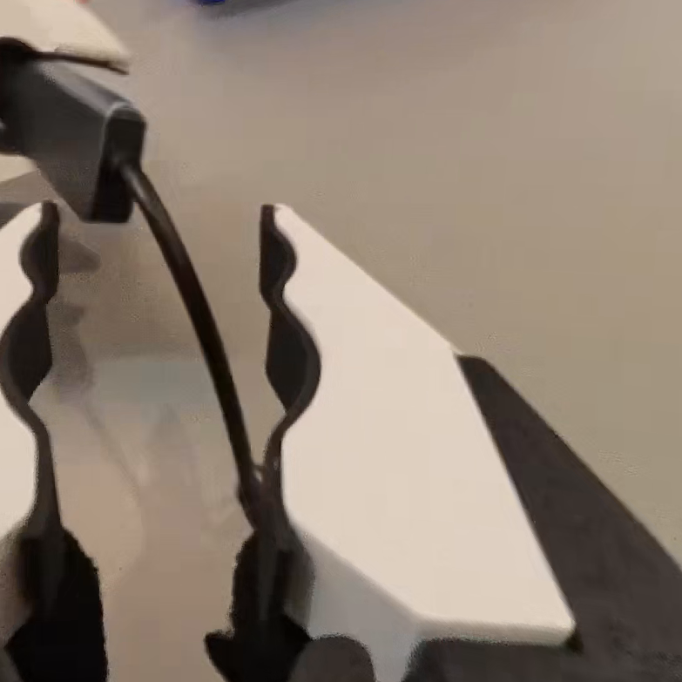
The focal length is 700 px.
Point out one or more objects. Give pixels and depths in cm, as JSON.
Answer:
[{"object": "flat grey table", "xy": [597, 259], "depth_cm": 30.6}]

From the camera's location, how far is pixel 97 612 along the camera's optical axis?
9.54 inches

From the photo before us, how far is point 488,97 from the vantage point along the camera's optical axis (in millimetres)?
352

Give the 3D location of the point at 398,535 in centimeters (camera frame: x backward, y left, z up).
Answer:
(-7.5, -0.4, -1.9)

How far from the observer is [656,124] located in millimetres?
337

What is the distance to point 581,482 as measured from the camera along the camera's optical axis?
86 millimetres

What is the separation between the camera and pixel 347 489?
0.259 feet

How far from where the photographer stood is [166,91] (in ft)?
1.209

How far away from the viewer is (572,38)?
1.202ft

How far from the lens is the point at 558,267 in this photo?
30.5 cm
